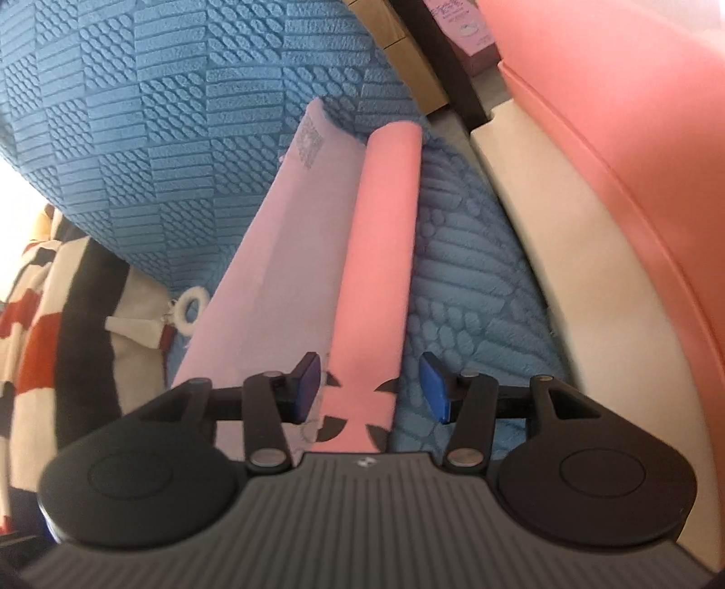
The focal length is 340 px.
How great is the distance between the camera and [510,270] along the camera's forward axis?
0.554 ft

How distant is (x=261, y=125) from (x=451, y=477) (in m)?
0.243

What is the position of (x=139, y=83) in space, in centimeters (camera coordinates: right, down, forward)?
(-17.1, -15.4, 17.7)

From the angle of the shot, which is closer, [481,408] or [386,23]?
[481,408]

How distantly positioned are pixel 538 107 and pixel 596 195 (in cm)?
6.6

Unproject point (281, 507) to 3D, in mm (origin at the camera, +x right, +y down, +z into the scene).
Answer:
(-13, 33, 42)

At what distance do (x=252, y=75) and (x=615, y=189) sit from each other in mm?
227

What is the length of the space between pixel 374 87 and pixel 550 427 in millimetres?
222

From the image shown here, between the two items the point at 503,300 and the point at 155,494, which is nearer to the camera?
the point at 155,494

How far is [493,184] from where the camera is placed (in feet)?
0.685

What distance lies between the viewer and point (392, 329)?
166mm

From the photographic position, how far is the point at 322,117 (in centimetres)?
21.2

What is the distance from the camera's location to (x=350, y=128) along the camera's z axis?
228 mm

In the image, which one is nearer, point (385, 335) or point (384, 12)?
point (385, 335)

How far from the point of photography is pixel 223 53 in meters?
0.172

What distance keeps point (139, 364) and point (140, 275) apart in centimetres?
10.8

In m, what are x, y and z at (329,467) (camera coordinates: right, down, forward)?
(-0.007, 0.031, 0.053)

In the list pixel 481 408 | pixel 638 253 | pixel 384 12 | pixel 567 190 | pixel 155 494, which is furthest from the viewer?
pixel 384 12

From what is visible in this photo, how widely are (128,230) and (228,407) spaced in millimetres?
305

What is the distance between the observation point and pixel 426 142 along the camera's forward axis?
23.2 centimetres

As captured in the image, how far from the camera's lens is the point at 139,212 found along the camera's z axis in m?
0.271

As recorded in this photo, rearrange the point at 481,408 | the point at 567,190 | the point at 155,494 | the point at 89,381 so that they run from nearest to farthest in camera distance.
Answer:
the point at 155,494, the point at 481,408, the point at 567,190, the point at 89,381

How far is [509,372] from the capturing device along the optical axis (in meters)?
0.141
